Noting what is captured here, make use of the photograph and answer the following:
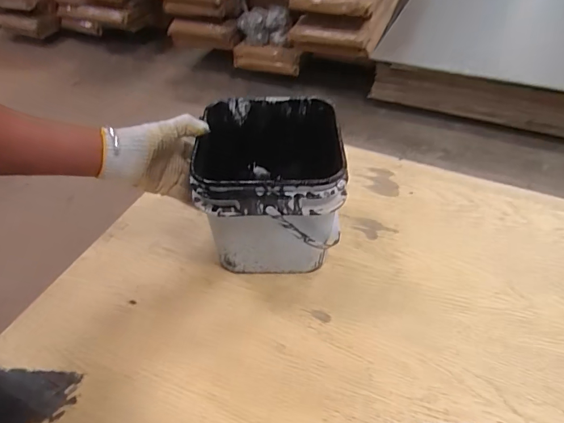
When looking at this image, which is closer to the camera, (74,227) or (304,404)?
(304,404)

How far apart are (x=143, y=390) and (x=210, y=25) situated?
7.115ft

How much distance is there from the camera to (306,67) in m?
2.27

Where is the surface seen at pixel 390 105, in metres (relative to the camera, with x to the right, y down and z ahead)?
(0.587, -0.574, 2.165)

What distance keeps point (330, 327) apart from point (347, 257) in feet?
0.43

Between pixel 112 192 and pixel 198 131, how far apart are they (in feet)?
3.86

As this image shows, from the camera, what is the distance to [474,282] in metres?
0.62

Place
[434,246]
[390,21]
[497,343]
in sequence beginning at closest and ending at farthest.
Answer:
[497,343] < [434,246] < [390,21]

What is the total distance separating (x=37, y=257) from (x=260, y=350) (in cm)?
130.8

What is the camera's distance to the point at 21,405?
50.7cm

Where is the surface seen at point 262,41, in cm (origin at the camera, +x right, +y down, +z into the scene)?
(-10.9, -97.4, 229.1)

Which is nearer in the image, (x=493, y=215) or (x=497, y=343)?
(x=497, y=343)

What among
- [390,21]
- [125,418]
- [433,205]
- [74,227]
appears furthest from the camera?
[390,21]

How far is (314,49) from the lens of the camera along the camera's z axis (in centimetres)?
213.7

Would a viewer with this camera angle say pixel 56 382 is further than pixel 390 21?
No

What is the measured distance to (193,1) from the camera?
86.54 inches

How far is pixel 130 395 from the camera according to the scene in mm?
514

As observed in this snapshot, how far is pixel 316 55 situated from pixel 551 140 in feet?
4.07

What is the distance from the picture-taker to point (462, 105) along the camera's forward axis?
2.03m

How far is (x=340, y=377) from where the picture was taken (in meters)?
0.52

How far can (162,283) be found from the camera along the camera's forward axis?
0.63 m

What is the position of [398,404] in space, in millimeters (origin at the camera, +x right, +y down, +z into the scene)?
(145, 239, 498)

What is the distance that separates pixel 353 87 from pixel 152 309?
190.6cm
